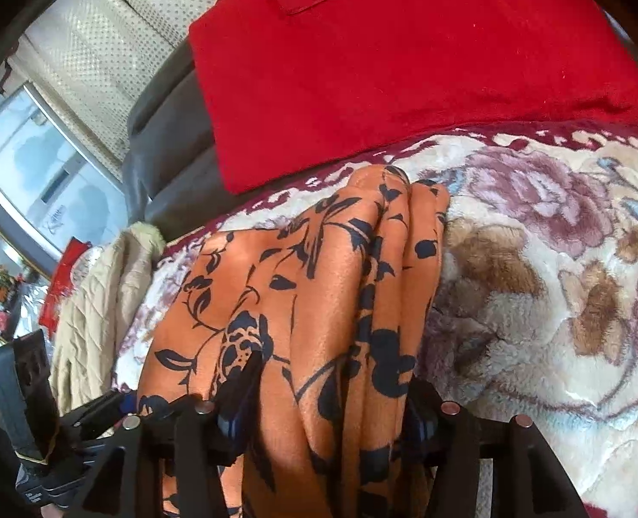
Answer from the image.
What distance is the surface at (469, 253) from the camera at? It's 13.9 centimeters away.
For this image, determine the depth of the surface at (439, 351). 12.0 centimeters.
Can you estimate how far the surface at (361, 375) is from the surface at (262, 480)? Roughly 5.3 centimeters in a straight line.
